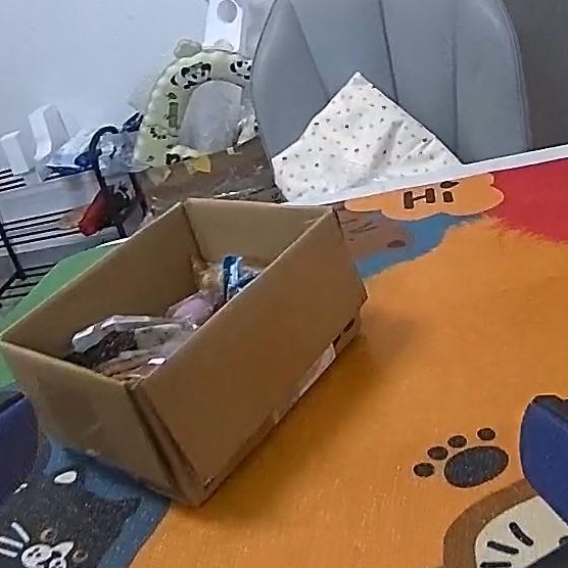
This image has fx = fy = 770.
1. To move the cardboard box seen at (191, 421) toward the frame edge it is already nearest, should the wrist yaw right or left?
Right.
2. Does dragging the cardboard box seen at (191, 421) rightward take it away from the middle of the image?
No.
